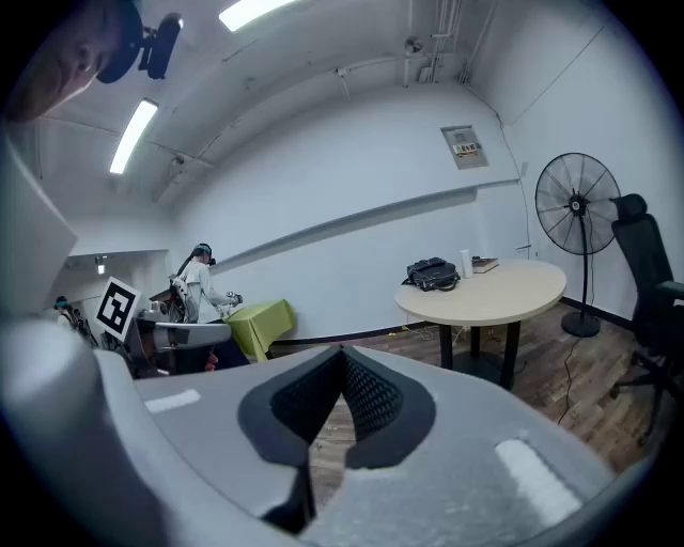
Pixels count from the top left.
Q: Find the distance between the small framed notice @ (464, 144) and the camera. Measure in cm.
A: Roughly 127.4 centimetres.
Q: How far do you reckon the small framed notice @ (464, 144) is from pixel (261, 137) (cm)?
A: Roughly 255.9 centimetres.
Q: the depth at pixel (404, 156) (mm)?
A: Roughly 1423 millimetres.
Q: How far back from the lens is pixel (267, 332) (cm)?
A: Roughly 147.3 centimetres.
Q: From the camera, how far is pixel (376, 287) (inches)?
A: Roughly 70.4 inches.
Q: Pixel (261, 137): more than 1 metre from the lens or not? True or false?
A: True.
